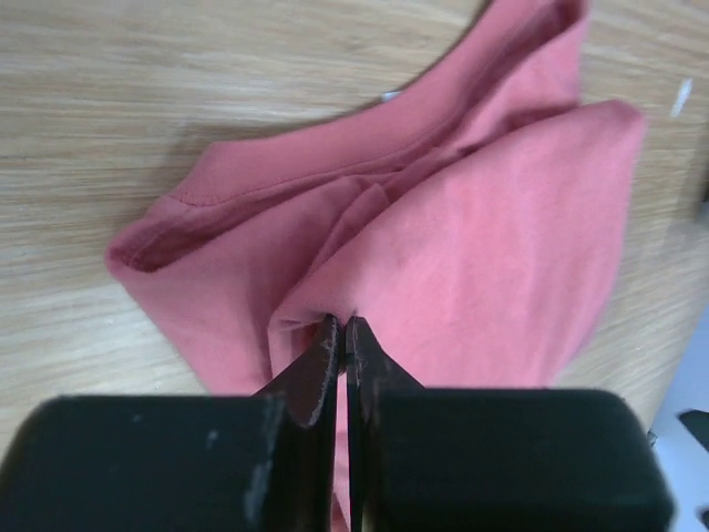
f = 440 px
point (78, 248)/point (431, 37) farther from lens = Point (431, 37).
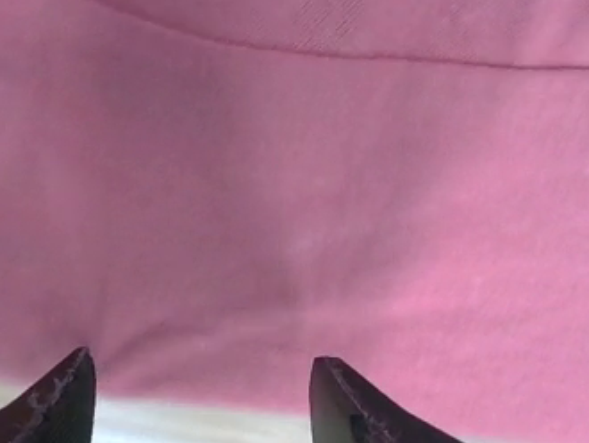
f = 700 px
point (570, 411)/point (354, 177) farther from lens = Point (570, 411).
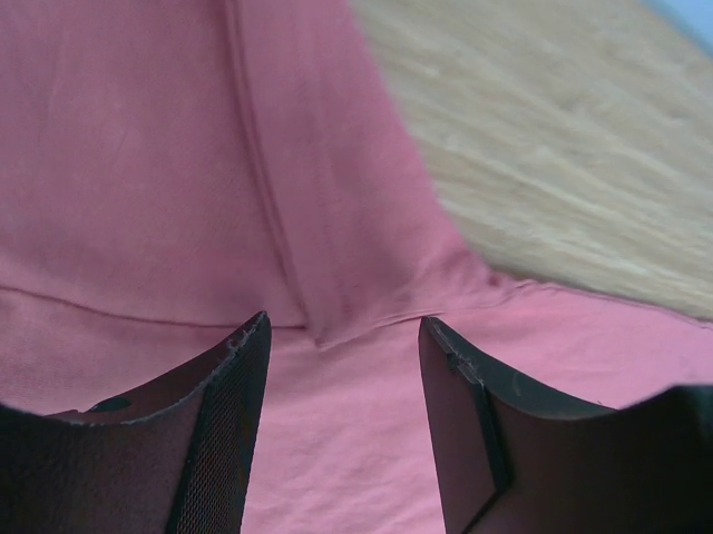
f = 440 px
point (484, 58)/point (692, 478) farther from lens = Point (484, 58).
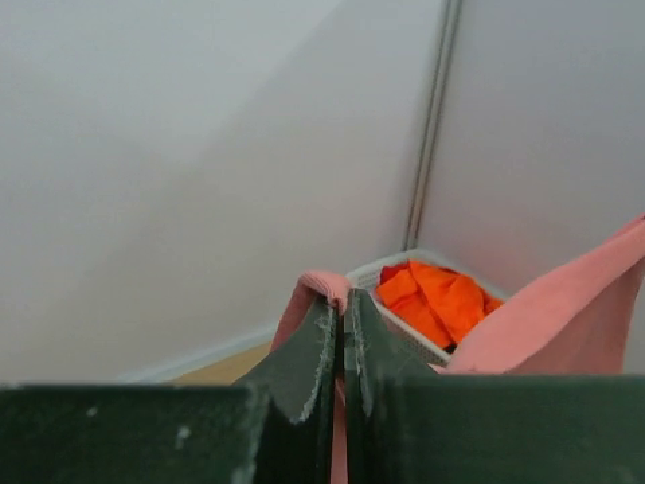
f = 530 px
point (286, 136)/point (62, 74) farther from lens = Point (286, 136).
